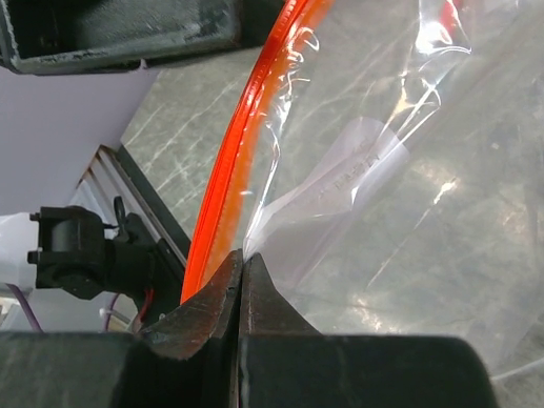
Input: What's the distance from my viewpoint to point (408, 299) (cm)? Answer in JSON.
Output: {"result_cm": 32.0}
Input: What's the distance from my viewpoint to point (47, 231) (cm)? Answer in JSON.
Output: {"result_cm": 41.2}
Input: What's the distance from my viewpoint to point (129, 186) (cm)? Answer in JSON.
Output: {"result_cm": 62.6}
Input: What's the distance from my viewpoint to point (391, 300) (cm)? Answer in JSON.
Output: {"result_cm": 32.8}
